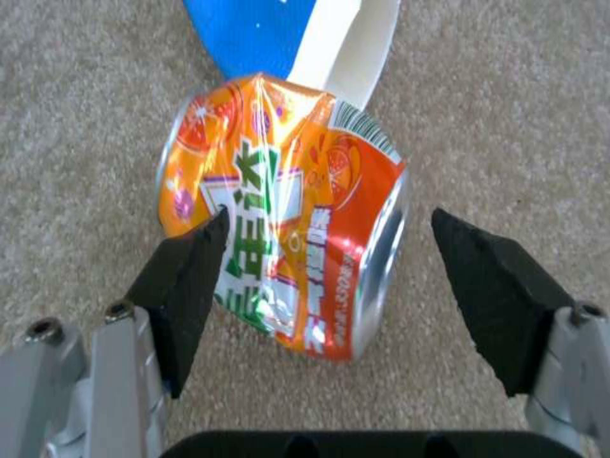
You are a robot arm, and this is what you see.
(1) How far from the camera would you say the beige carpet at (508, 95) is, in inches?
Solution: Looks like 8.8 inches.
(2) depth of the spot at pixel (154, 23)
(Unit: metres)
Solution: 0.214 metres.
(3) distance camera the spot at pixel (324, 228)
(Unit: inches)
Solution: Around 4.4 inches.
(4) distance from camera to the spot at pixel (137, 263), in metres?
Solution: Estimated at 0.166 metres.
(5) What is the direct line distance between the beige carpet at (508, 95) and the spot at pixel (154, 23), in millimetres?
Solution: ~255 millimetres
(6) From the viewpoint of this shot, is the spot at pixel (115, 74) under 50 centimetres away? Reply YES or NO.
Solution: YES
